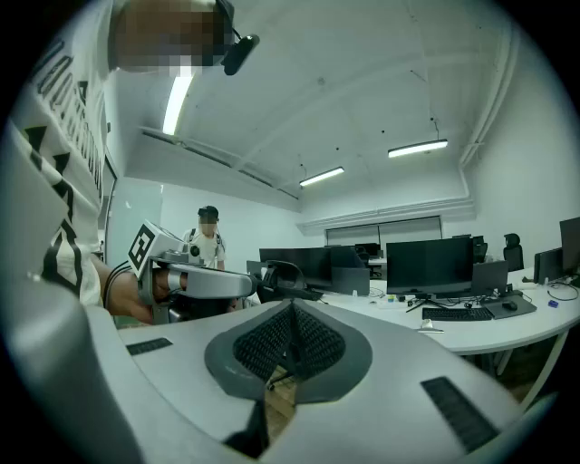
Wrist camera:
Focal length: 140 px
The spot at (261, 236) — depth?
Roughly 3.65m
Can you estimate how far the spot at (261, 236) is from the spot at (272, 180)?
Roughly 1.95m
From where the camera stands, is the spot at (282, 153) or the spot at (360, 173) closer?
The spot at (282, 153)
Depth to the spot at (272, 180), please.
Roughly 4.33m
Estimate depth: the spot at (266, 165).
Roughly 3.57m
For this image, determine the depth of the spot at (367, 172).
Roughly 3.32m
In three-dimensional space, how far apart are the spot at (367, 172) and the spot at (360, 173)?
Roughly 0.36m
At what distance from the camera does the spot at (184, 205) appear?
Roughly 2.33m
